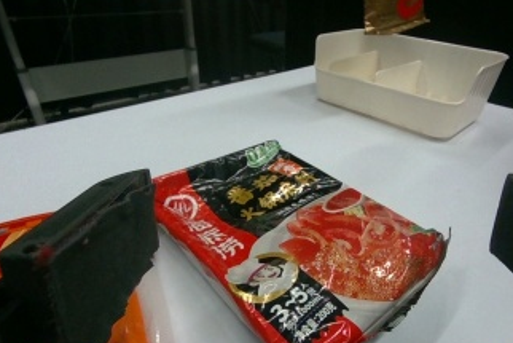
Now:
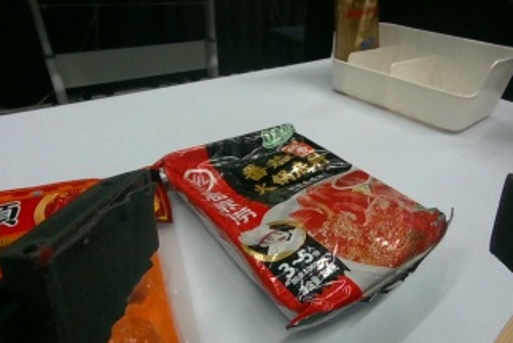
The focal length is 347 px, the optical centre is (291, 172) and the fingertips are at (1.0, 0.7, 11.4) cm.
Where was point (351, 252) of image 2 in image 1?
[348, 288]
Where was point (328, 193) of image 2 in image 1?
[320, 218]
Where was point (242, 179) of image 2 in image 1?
[227, 204]
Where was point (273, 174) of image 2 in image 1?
[259, 197]
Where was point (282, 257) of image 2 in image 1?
[274, 298]
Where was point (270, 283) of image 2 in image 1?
[262, 328]
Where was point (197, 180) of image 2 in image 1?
[179, 208]
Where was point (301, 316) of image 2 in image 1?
out of view
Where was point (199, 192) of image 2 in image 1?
[181, 221]
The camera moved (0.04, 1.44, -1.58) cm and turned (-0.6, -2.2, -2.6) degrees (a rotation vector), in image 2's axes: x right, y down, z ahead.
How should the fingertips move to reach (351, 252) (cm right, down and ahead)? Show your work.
In image 1: (348, 288)
Lens distortion: small
With the camera's turn undone = (348, 288) rotated by (0.6, 2.2, 2.6) degrees = (356, 288)
Shift in y = 288 - 252 = 36 px
Pixels from centre = 288 - 172 = 116 px
Depth = (focal length × move down - pixels from centre × move ahead) / shift = (347 × 1.44 - 116 × (-1.58)) / 36 = (499.68 - (-183.28)) / 36 = 682.96 / 36 = 19.0 cm
Right of the camera = (x - centre x) × depth / focal length = (351 - 291) × 19.0 / 347 = 3.3 cm
Down from the camera = (y - centre y) × depth / focal length = (252 - 172) × 19.0 / 347 = 4.4 cm
Offset = (right, down, depth) - fingertips = (3.3, 4.4, 19.0) - (1.0, 0.7, 11.4) = (2.3, 3.7, 7.6) cm
Would closing now pinch that exact spot? no
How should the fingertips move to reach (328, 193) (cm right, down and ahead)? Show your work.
In image 1: (320, 218)
Lens distortion: small
With the camera's turn undone = (320, 218) rotated by (0.6, 2.2, 2.6) degrees = (331, 216)
Shift in y = 216 - 193 = 23 px
Pixels from centre = 216 - 172 = 44 px
Depth = (focal length × move down - pixels from centre × move ahead) / shift = (347 × 1.44 - 44 × (-1.58)) / 23 = (499.68 - (-69.52)) / 23 = 569.2 / 23 = 24.7 cm
Right of the camera = (x - centre x) × depth / focal length = (328 - 291) × 24.7 / 347 = 2.6 cm
Down from the camera = (y - centre y) × depth / focal length = (193 - 172) × 24.7 / 347 = 1.5 cm
Offset = (right, down, depth) - fingertips = (2.6, 1.5, 24.7) - (1.0, 0.7, 11.4) = (1.6, 0.8, 13.3) cm
Would closing now pinch that exact spot? no
